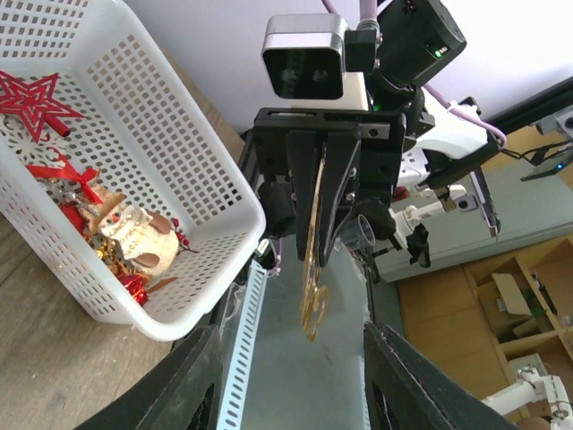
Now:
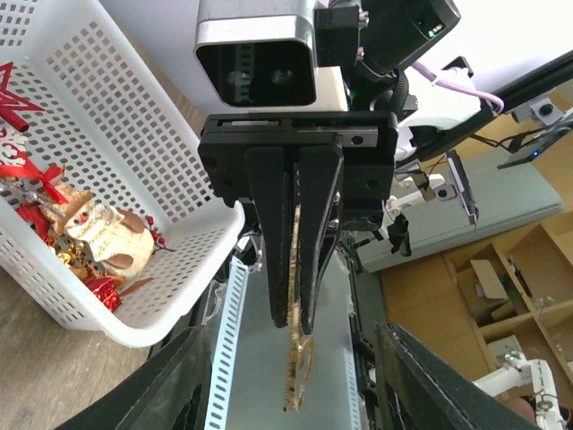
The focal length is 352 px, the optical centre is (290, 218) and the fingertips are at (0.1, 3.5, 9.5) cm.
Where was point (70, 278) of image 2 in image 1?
[105, 272]
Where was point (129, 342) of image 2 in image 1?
[156, 335]
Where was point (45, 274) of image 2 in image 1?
[82, 269]
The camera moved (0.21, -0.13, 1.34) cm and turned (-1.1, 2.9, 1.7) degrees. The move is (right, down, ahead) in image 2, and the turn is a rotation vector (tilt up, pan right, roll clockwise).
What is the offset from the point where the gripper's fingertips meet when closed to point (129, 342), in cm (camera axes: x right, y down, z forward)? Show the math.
In image 1: (156, 335)
Lens distortion: small
With the camera's turn undone = (156, 335) rotated by (1.1, -2.9, -1.7) degrees = (140, 334)
Shift in x = 140 − 129 = 11 px
Pixels from centre = 140 − 290 = -150 px
Depth = (focal length × move right − pixels from centre × move ahead) / shift = (352 × 0.21 − (-150) × 1.34) / 11 = (73.92 − (-201)) / 11 = 274.92 / 11 = 25.0 cm
Right of the camera = (x − centre x) × depth / focal length = (129 − 290) × 25.0 / 352 = -11.4 cm
Down from the camera = (y − centre y) × depth / focal length = (342 − 218) × 25.0 / 352 = 8.8 cm
Offset = (right, down, depth) − fingertips = (-11.4, 8.8, 25.0) − (0.1, 3.5, 9.5) = (-11.5, 5.3, 15.5) cm
Between the fingers? no
